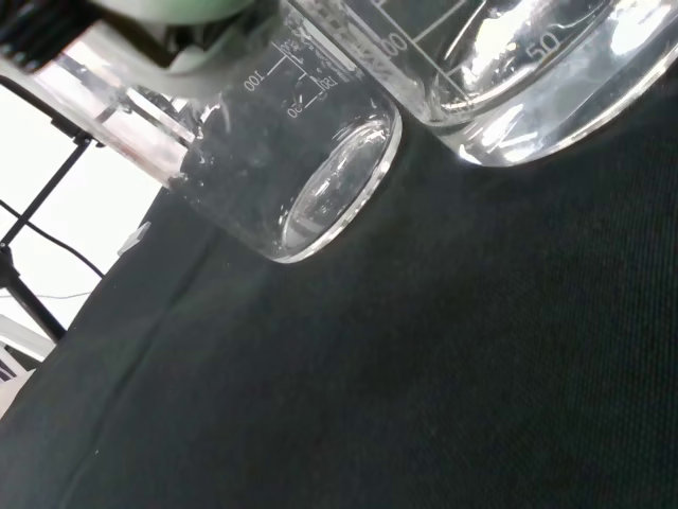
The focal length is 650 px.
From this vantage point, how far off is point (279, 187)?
Point (279, 187) appears at a camera distance of 19.5 cm.

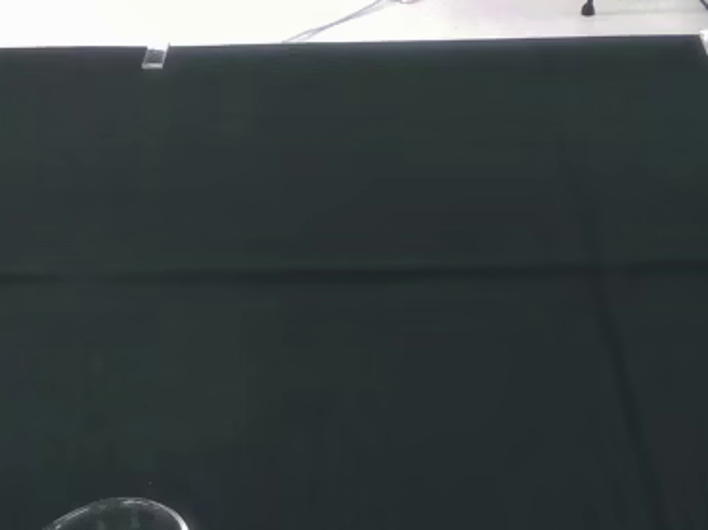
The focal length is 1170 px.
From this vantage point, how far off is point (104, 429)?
Point (104, 429) appears at a camera distance of 69.2 cm.

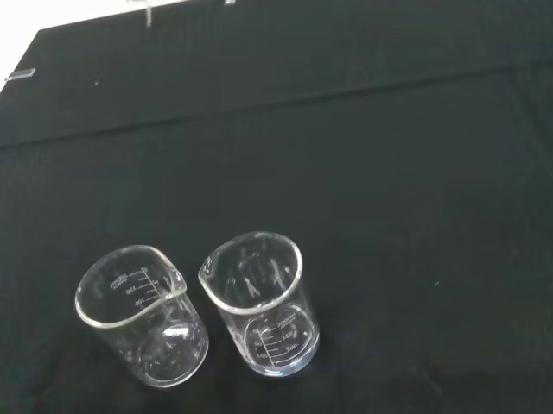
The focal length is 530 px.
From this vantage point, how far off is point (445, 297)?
Point (445, 297) appears at a camera distance of 41.4 cm.

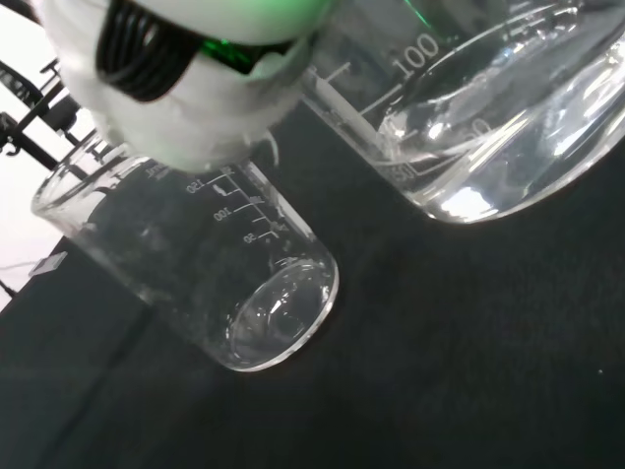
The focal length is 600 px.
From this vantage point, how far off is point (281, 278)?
Point (281, 278) appears at a camera distance of 23.3 cm.

